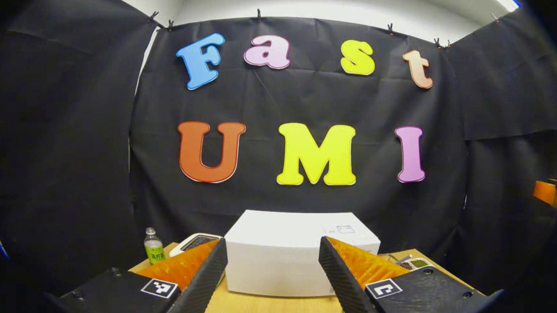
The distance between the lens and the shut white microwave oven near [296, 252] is 43 cm.
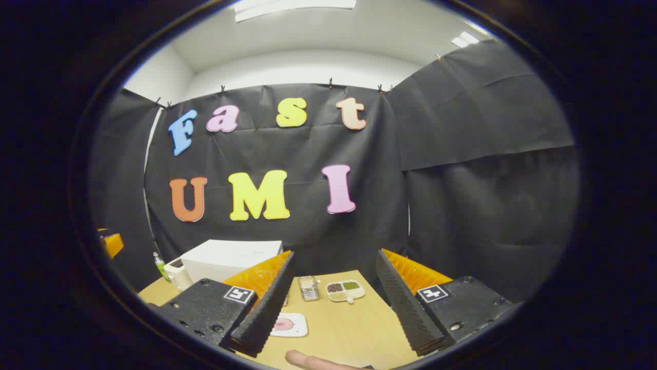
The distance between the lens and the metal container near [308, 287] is 64 cm.
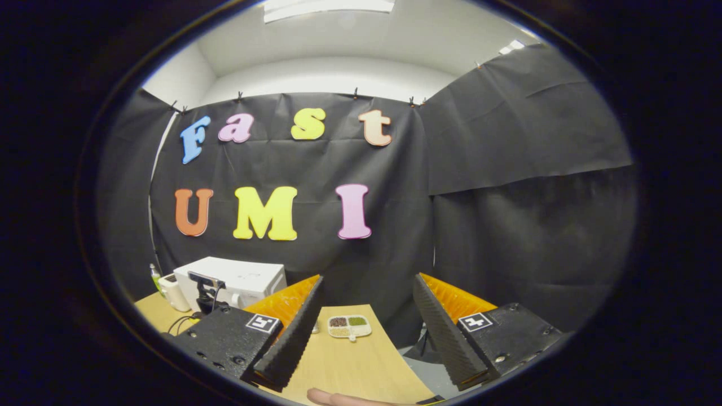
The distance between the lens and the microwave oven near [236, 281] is 46 cm.
